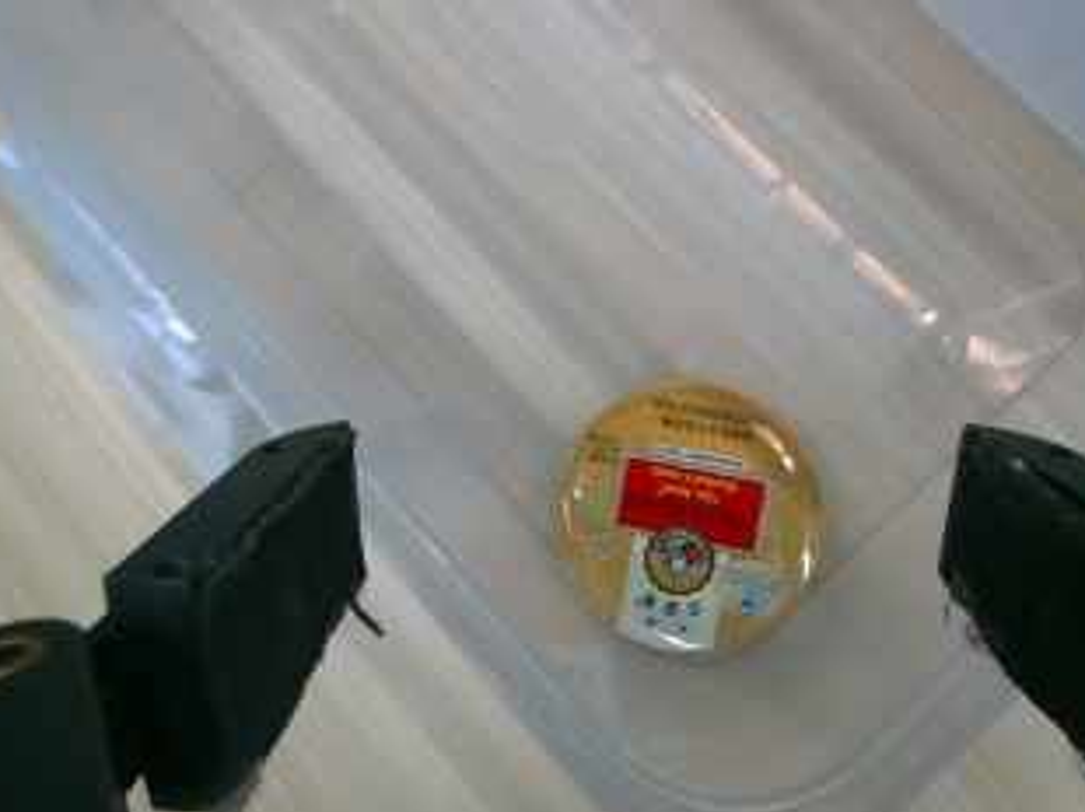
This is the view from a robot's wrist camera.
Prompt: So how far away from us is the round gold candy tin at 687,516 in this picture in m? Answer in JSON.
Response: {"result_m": 0.195}

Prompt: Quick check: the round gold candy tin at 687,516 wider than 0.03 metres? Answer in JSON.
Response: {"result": true}

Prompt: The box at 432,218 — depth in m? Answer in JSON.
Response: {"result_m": 0.237}

